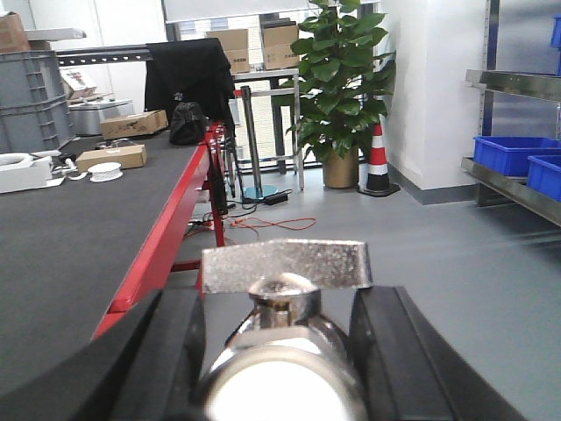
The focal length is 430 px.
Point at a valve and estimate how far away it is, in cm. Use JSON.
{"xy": [286, 265], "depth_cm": 11.9}
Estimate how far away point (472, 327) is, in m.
1.682
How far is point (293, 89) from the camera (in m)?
2.999
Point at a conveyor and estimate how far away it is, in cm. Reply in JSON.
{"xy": [80, 254], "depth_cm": 92.7}
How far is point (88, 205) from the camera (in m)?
1.221
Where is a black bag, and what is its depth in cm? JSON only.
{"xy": [186, 124], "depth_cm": 182.7}
